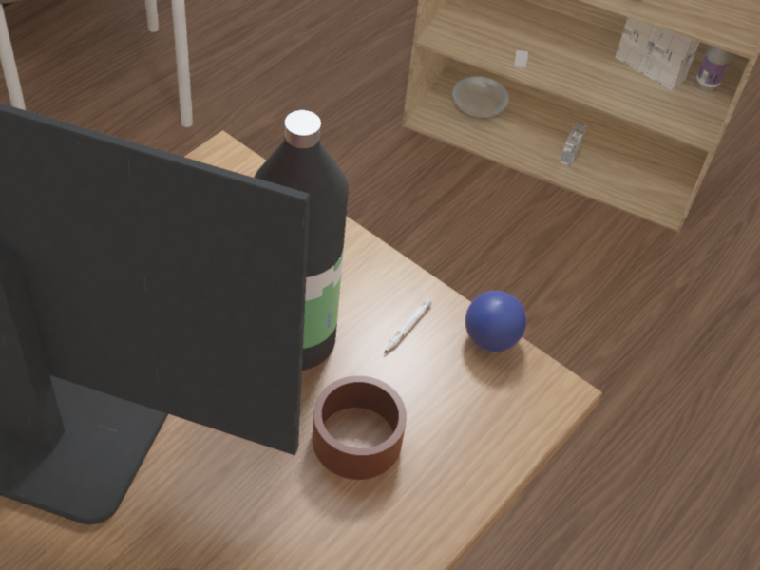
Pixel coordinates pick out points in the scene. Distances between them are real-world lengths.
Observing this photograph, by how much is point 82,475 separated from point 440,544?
0.347 m

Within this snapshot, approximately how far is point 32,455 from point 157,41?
200.4cm

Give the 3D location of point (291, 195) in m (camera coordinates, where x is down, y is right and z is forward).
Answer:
(-0.058, -0.058, 0.706)

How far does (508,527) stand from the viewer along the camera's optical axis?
2.056 meters

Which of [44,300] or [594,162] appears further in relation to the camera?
[594,162]

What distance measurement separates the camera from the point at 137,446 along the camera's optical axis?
1.058 m

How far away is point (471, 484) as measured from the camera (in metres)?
1.073

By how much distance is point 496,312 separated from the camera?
113.1cm

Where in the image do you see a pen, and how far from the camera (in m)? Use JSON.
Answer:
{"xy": [408, 324], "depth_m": 1.181}

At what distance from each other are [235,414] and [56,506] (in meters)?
0.214

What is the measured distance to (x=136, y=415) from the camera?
1.079 m

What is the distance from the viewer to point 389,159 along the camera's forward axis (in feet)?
8.706

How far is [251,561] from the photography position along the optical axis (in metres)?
1.003

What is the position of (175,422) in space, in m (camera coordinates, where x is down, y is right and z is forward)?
(0.138, -0.206, 1.090)

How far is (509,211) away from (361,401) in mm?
1532

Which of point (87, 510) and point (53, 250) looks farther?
point (87, 510)

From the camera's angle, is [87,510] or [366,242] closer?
[87,510]

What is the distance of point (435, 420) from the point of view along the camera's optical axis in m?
1.116
